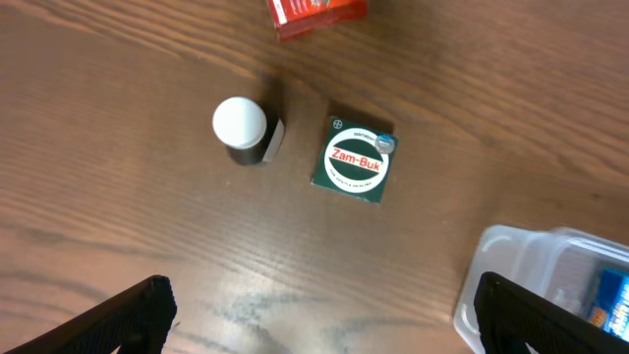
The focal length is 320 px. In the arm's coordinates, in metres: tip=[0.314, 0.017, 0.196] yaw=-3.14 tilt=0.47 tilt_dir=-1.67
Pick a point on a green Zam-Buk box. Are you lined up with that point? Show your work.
Green Zam-Buk box: pixel (359, 148)
Where the gripper would land: (303, 216)
Gap right in the picture ~ 0.047 m
Gap up in the picture ~ 0.062 m
Picture right, in the arm's axes = (cos(yaw), sin(yaw)) = (cos(-3.14), sin(-3.14)) = (-1.000, -0.002)
Picture up, in the arm's axes = (-sin(yaw), cos(yaw)) = (0.002, -1.000)
Move = gap right * picture right + gap up * picture up = 0.047 * (-1.000, -0.002) + 0.062 * (0.002, -1.000) = (-0.047, -0.062) m
Target = tip + move = (0.314, 0.017) + (-0.047, -0.062) = (0.267, -0.045) m
Distance to move = sqrt((-0.047)**2 + (-0.062)**2) = 0.078 m
Lined up (within 0.02 m)? 0.078 >= 0.02, so no
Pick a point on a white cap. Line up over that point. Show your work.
White cap: pixel (239, 121)
Where the gripper would land: (303, 216)
Gap right in the picture ~ -0.041 m
Gap up in the picture ~ 0.068 m
Picture right, in the arm's axes = (cos(yaw), sin(yaw)) = (cos(-3.14), sin(-3.14)) = (-1.000, -0.002)
Picture up, in the arm's axes = (-sin(yaw), cos(yaw)) = (0.002, -1.000)
Move = gap right * picture right + gap up * picture up = -0.041 * (-1.000, -0.002) + 0.068 * (0.002, -1.000) = (0.041, -0.068) m
Target = tip + move = (0.314, 0.017) + (0.041, -0.068) = (0.355, -0.051) m
Distance to move = sqrt(0.041**2 + (-0.068)**2) = 0.079 m
Already lined up (within 0.02 m)? 0.079 >= 0.02, so no
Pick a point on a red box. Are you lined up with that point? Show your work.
Red box: pixel (300, 15)
Where the gripper would land: (303, 216)
Gap right in the picture ~ -0.006 m
Gap up in the picture ~ 0.172 m
Picture right, in the arm's axes = (cos(yaw), sin(yaw)) = (cos(-3.14), sin(-3.14)) = (-1.000, -0.002)
Picture up, in the arm's axes = (-sin(yaw), cos(yaw)) = (0.002, -1.000)
Move = gap right * picture right + gap up * picture up = -0.006 * (-1.000, -0.002) + 0.172 * (0.002, -1.000) = (0.006, -0.172) m
Target = tip + move = (0.314, 0.017) + (0.006, -0.172) = (0.320, -0.155) m
Distance to move = sqrt(0.006**2 + (-0.172)**2) = 0.172 m
Lined up (within 0.02 m)? 0.172 >= 0.02, so no
